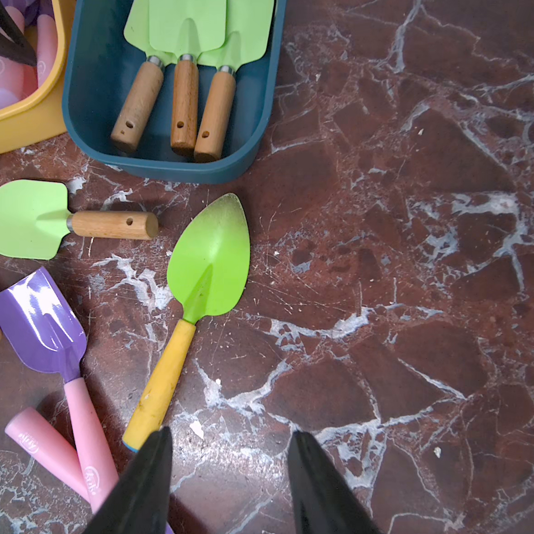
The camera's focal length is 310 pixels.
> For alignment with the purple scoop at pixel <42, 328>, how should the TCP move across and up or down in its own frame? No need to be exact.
left 0.18 meters / down 0.09 meters
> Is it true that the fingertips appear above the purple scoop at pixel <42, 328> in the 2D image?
no
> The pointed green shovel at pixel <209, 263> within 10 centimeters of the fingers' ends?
no
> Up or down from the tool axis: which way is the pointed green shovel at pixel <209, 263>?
down
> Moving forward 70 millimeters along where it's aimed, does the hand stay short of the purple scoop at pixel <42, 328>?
yes
